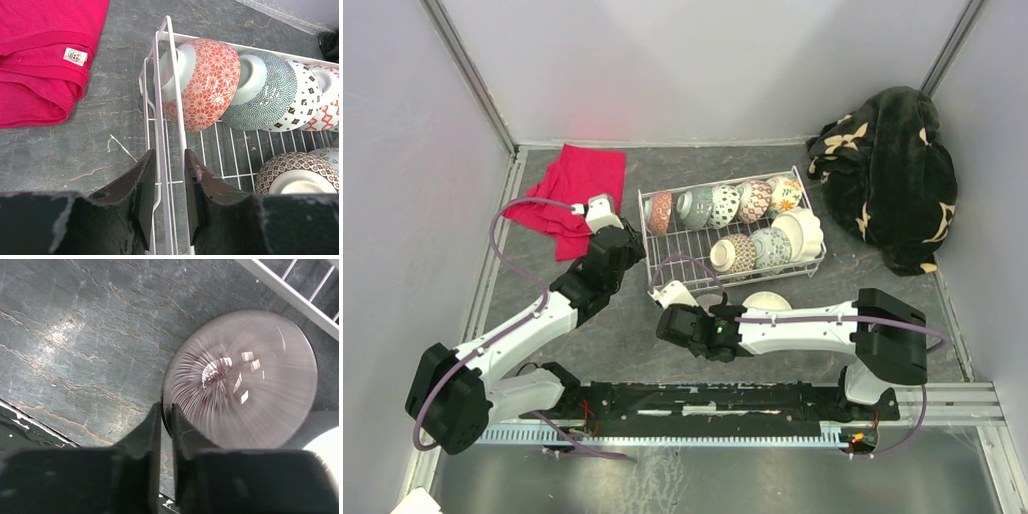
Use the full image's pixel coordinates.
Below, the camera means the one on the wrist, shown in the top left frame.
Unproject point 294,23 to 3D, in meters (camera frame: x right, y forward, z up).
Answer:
(0.317, 0.533, 0.268)

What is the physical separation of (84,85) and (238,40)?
1.088 ft

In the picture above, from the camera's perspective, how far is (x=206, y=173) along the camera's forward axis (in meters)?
0.098

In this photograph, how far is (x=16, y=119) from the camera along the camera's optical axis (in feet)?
0.822

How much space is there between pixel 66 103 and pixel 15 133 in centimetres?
7.1

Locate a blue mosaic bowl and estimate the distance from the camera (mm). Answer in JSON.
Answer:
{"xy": [267, 90], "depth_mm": 245}

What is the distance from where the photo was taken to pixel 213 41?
8.83 inches

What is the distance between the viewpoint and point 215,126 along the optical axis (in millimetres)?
357

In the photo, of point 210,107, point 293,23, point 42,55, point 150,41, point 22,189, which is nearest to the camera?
point 210,107

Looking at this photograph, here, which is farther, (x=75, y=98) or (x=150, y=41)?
(x=150, y=41)

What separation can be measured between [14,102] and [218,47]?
25.3 cm

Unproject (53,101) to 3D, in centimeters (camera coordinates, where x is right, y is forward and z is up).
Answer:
(-14.4, 24.9, 3.1)

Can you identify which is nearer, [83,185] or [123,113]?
[83,185]

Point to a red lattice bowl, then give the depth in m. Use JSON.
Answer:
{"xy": [204, 85], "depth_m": 0.205}

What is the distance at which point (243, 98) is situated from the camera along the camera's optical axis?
25.1 centimetres

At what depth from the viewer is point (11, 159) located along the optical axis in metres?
0.244

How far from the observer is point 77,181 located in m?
0.262

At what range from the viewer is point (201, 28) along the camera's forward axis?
16.26 inches

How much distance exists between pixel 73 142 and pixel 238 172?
26.2cm
